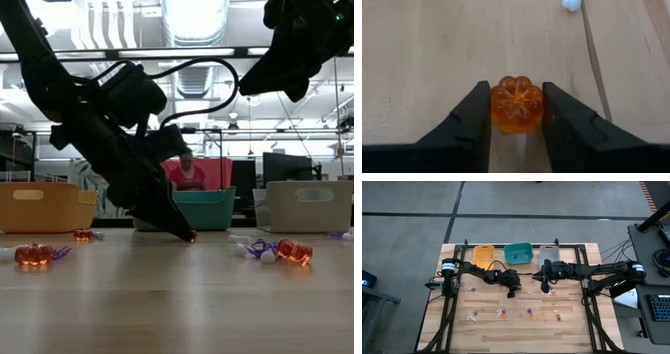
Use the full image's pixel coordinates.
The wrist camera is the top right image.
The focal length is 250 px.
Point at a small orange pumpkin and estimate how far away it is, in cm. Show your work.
Pixel: (516, 104)
Edges: (517, 77), (517, 133)
Apparent span = 133 − 77 = 56 px
Real span ≈ 2.3 cm
Distance = focal length × real span ÷ apparent span = 250 × 2.3 ÷ 56 = 10.3 cm
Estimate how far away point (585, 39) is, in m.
0.123
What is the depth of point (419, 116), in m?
0.109
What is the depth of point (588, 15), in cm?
12.9
